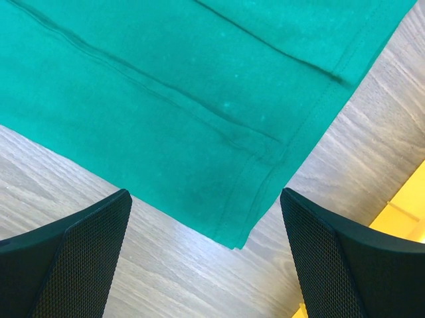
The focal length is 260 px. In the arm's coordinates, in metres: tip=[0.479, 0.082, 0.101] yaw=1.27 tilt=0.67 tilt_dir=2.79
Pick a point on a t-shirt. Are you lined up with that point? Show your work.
T-shirt: at (186, 86)
Spot straight below the gripper: (205, 166)
Gap right in the picture: about -0.013 m
Gap up in the picture: about 0.065 m
Picture right, in the arm's axes = (cos(yaw), sin(yaw)) = (cos(1.27), sin(1.27)) = (0.296, 0.955)
Picture up, in the arm's axes = (-sin(yaw), cos(yaw)) = (-0.955, 0.296)
Move = gap right * picture right + gap up * picture up = -0.013 * (0.296, 0.955) + 0.065 * (-0.955, 0.296) = (-0.066, 0.007) m
Goal = tip + move = (0.479, 0.082) + (-0.066, 0.007) = (0.413, 0.089) m
Length of the move = sqrt((-0.066)^2 + 0.007^2) = 0.066 m
Lined up (within 0.02 m)? 0.066 >= 0.02, so no
